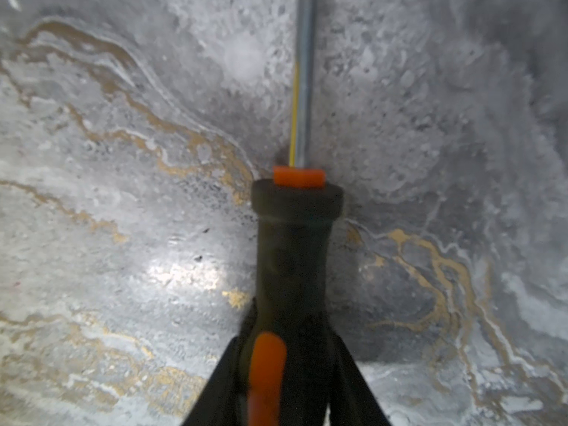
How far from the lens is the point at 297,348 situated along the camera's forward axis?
0.065 m

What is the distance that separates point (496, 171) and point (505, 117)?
0.050 ft

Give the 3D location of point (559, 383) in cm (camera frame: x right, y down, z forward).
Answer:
(10.9, 6.2, 9.8)

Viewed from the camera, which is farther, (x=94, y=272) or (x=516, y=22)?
(x=94, y=272)

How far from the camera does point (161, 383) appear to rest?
0.105 m

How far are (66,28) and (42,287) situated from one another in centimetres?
8.3

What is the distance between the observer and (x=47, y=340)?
3.98 inches

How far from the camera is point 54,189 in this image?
0.273ft

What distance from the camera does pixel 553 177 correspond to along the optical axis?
0.253ft

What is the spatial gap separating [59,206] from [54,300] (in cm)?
3.6

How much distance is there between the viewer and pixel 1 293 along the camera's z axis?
9.5 centimetres

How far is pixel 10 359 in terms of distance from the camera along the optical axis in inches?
4.11

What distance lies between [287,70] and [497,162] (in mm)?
70

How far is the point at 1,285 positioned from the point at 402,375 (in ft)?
0.511

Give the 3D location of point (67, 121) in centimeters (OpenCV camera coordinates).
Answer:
(-6.6, -2.6, 7.7)

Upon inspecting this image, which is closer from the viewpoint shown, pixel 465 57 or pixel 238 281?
pixel 465 57

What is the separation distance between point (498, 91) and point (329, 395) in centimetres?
9.7

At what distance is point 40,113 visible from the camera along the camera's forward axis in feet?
0.252

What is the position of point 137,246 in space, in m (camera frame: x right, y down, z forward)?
(-0.051, 0.011, 0.088)

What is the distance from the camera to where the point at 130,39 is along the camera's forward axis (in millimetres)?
71
